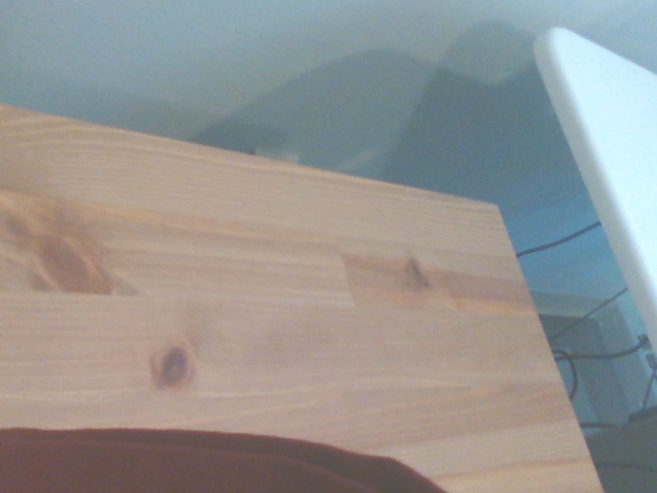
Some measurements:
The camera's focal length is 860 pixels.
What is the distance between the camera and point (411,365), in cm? 48.4 centimeters
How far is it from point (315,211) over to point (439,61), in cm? 54.4 centimeters
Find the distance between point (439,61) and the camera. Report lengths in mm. 978 millimeters
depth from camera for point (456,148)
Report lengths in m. 1.178 meters
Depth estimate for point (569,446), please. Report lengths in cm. 56.3 centimeters
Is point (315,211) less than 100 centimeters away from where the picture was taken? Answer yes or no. Yes
